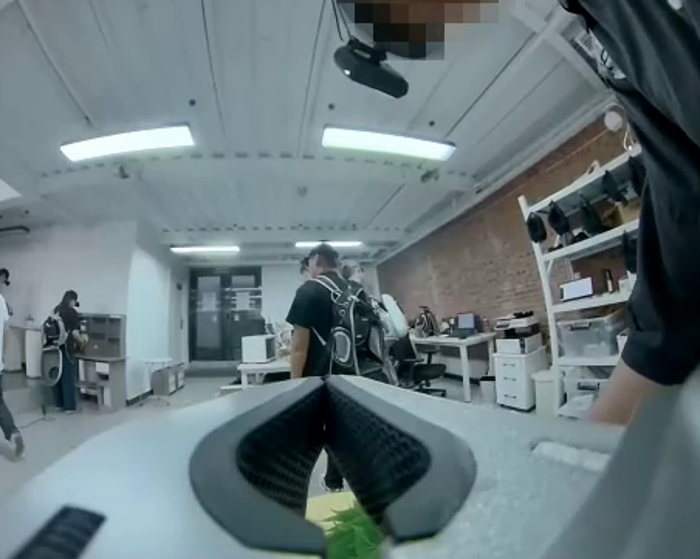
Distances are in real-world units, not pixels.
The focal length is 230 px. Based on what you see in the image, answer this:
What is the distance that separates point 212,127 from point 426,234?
12.298 feet

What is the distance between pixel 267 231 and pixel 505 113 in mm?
3982

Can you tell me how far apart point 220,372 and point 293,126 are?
5.165 m

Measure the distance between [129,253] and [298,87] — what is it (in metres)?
3.370

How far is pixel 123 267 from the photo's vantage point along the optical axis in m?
2.568

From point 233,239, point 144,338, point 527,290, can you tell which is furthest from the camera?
point 233,239

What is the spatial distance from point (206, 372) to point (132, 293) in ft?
8.917

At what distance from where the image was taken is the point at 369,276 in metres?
5.977

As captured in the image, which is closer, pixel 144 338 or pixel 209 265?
pixel 144 338

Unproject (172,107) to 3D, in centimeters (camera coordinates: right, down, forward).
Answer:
(-144.9, -141.6, 131.3)

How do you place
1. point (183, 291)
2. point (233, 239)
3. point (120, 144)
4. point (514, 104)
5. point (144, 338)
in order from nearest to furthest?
point (120, 144), point (514, 104), point (144, 338), point (233, 239), point (183, 291)

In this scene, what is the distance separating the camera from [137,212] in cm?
273.3

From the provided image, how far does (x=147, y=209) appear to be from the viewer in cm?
272.3

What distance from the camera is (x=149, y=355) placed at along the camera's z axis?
9.915ft

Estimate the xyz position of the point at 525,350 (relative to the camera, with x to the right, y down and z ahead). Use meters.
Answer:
(1.770, 0.737, 2.079)

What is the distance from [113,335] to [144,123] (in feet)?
9.289

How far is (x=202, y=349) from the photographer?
4.624 m

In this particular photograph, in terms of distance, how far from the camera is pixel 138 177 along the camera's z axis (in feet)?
5.778

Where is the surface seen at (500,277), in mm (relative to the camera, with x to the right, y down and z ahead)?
(2041, 7, 2934)

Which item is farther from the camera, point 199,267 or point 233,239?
point 199,267

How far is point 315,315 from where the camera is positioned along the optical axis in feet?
3.975

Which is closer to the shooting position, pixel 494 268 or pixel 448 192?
pixel 494 268

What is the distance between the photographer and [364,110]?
1789mm
